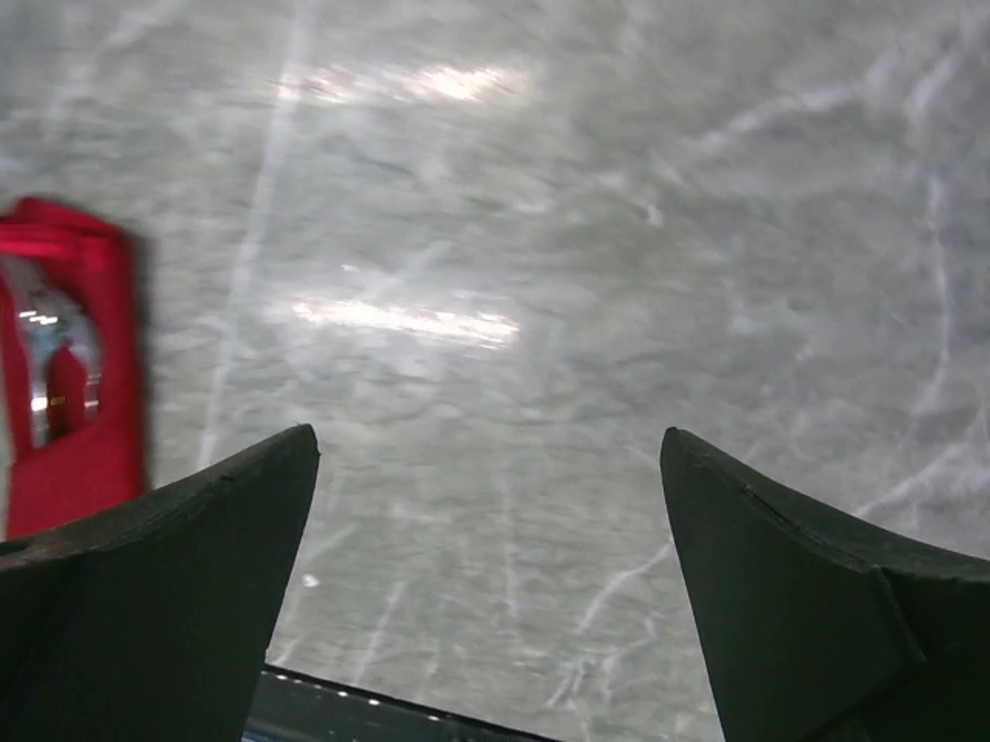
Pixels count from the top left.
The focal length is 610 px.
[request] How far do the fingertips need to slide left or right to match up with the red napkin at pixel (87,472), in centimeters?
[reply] Close to 22.1 centimeters to the left.
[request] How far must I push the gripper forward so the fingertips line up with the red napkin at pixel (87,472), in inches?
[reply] Roughly 3.2 inches ahead of the tips.
